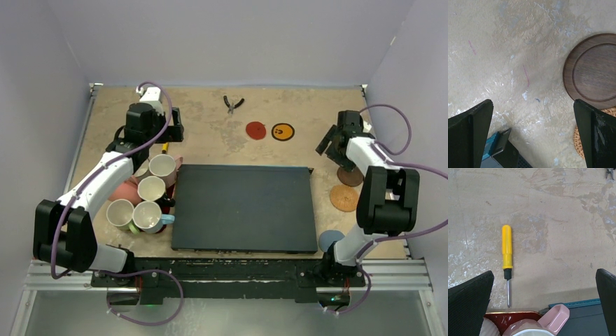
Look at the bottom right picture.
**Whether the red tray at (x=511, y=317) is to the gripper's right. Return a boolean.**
False

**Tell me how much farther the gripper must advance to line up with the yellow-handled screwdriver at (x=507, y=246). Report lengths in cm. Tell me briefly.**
The yellow-handled screwdriver at (x=507, y=246): 11.9 cm.

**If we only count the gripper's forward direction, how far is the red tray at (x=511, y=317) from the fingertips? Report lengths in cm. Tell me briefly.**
1.6 cm along the approach axis.

